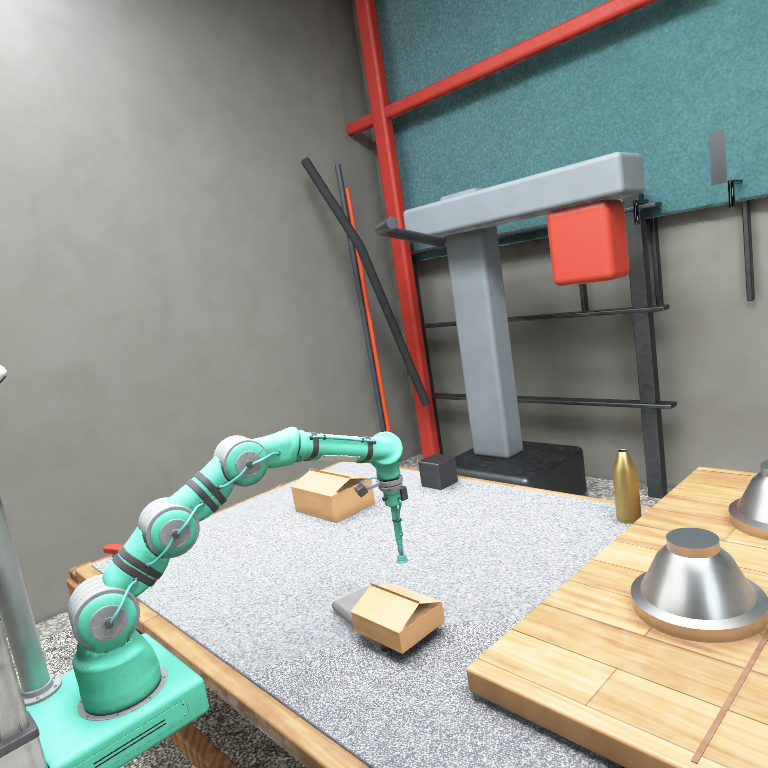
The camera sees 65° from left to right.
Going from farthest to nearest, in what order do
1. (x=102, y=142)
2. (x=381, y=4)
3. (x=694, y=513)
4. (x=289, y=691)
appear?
(x=381, y=4) → (x=102, y=142) → (x=694, y=513) → (x=289, y=691)

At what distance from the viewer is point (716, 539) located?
1327 mm

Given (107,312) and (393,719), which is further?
(107,312)

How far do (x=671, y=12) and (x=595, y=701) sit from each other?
3.57 meters

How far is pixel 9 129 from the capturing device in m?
3.33

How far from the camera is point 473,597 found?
1.69 metres

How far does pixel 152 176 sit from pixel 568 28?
2.70 metres

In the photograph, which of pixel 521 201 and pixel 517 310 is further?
pixel 517 310

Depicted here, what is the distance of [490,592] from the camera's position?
1705 millimetres

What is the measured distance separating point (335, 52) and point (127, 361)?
304.2 centimetres

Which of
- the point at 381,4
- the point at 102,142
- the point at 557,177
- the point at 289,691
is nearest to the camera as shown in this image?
the point at 289,691

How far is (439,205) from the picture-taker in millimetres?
3621

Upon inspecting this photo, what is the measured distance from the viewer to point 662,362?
3.82 metres

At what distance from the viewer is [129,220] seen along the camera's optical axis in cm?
378.5

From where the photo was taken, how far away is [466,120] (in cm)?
434.0

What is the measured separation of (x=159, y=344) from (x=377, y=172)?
248.1 cm

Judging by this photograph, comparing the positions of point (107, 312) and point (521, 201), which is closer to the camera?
point (521, 201)

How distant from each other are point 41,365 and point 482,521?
2.73 meters

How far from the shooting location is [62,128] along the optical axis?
351.5cm

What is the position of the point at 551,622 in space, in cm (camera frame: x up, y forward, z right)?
(-55.8, 140.2, 39.2)

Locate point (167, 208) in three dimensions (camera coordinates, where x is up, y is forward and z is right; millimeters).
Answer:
(1157, 3951, -1427)

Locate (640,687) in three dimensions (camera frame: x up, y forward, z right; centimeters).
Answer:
(-58.4, 115.3, 49.3)

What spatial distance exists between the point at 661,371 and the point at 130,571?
3.52 metres
